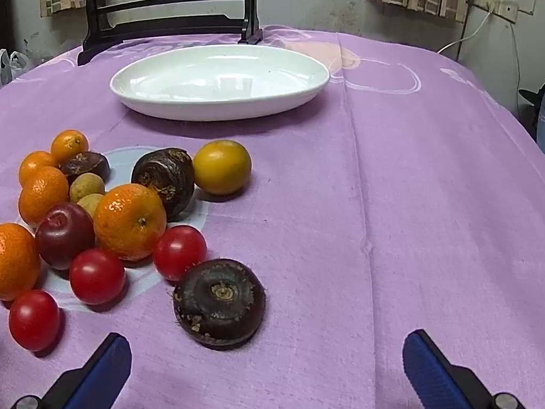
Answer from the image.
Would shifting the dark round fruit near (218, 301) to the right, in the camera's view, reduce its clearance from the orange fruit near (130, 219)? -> No
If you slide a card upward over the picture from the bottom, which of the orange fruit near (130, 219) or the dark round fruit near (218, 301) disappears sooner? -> The dark round fruit
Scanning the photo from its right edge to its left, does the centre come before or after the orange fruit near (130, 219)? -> Before
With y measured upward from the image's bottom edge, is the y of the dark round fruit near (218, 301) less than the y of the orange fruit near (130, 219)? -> Yes
